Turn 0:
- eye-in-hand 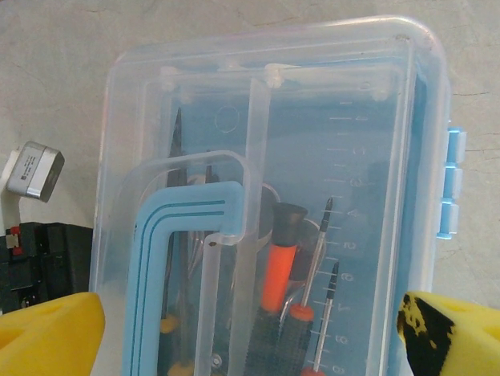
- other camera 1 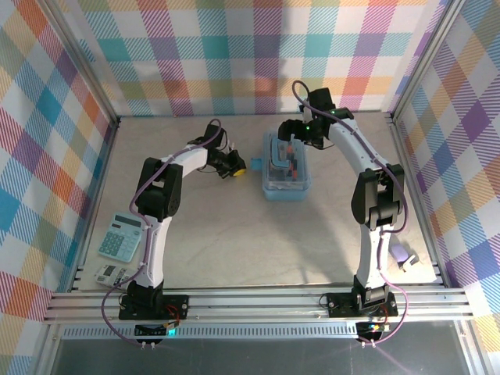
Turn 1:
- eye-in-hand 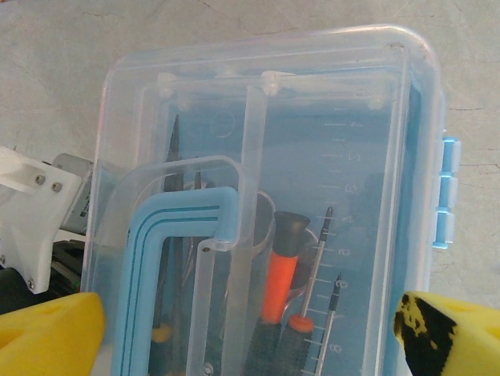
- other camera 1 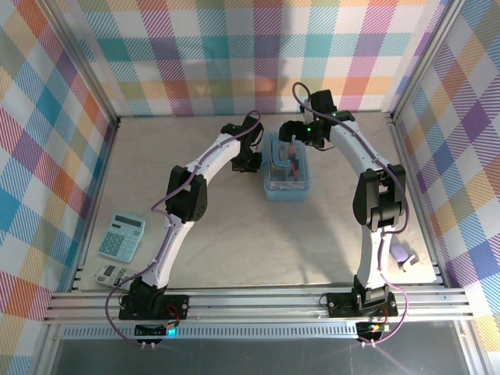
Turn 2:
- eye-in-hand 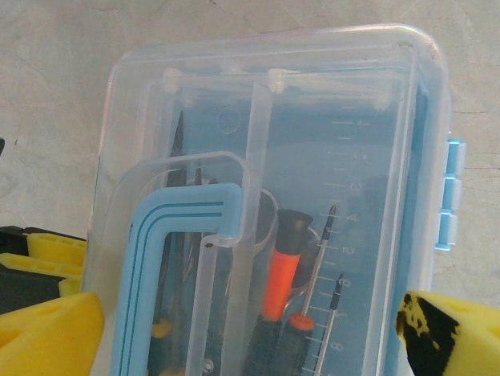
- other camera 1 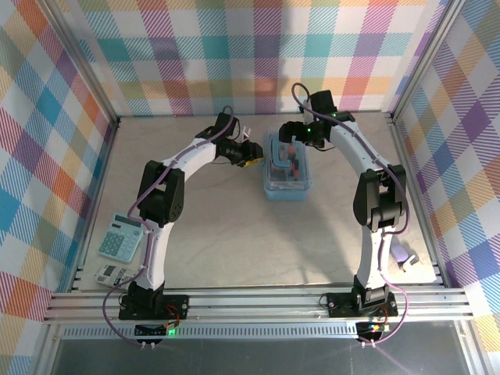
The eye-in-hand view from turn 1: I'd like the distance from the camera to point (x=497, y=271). About 18.4 centimetres from the camera.
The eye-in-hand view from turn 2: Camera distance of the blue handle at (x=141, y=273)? Its depth is about 13.2 centimetres.
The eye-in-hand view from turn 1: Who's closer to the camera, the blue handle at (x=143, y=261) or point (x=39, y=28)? I'd say the blue handle at (x=143, y=261).
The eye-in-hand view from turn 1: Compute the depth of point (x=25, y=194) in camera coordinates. I'd say 18.0 centimetres.
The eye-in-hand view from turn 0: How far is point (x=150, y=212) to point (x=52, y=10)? It's about 35.8 centimetres.
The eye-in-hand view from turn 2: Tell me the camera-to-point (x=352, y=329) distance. The depth is 12.6 centimetres.
